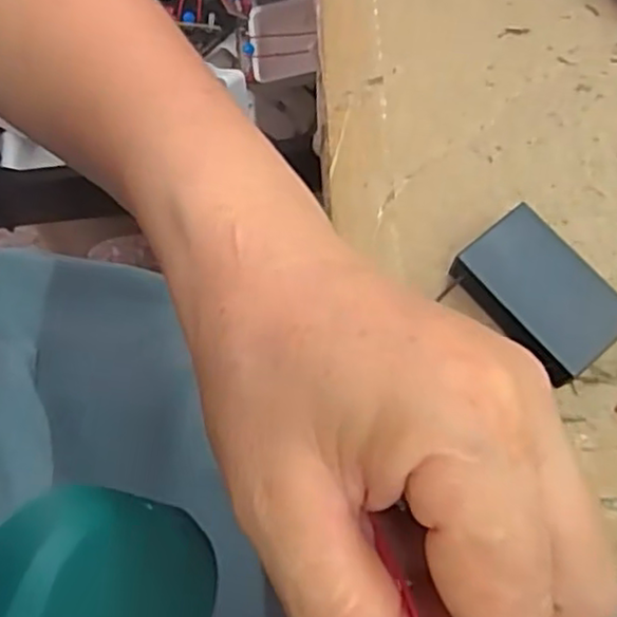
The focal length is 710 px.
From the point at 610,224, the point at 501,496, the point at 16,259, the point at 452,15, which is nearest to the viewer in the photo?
the point at 501,496

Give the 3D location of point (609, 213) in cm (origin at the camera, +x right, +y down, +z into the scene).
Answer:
(9.9, -3.1, 23.0)

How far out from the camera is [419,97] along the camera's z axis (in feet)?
0.809

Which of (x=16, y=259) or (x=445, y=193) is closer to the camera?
(x=445, y=193)

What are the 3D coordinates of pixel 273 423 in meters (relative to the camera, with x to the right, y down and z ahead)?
(-0.007, 0.022, 0.142)

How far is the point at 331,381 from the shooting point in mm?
136

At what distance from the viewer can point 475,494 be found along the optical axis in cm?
12.5

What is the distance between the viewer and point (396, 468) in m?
0.131

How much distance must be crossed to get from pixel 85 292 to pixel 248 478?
29.8cm

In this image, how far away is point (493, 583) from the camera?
126 millimetres

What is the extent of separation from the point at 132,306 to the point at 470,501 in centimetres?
32.7

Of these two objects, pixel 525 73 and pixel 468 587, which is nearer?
pixel 468 587

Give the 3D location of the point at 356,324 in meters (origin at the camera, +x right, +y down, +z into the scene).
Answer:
(0.009, 0.003, 0.140)

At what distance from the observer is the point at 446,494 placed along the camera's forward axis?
0.127m

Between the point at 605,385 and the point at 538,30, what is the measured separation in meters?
0.130

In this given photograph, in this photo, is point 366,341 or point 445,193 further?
point 445,193

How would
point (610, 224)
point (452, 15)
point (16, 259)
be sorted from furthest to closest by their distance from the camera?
point (16, 259)
point (452, 15)
point (610, 224)

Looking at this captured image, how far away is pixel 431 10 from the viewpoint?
255 mm

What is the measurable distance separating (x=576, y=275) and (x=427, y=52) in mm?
100

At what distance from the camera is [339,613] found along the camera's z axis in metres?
0.138

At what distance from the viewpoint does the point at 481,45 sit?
24.9cm

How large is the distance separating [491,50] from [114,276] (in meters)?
0.263

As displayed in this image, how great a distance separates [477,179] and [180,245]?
114 mm
